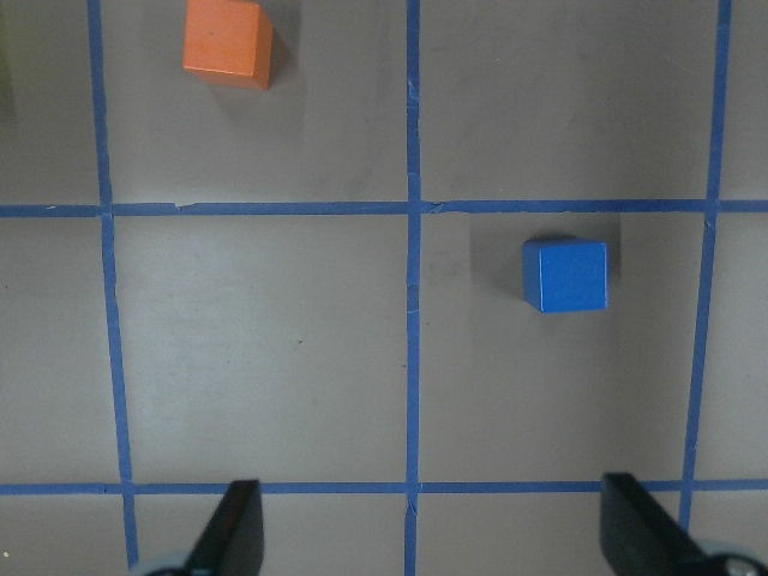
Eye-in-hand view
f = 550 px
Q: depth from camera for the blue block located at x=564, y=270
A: 402 millimeters.
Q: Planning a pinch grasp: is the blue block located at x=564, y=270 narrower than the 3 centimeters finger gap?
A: Nope.
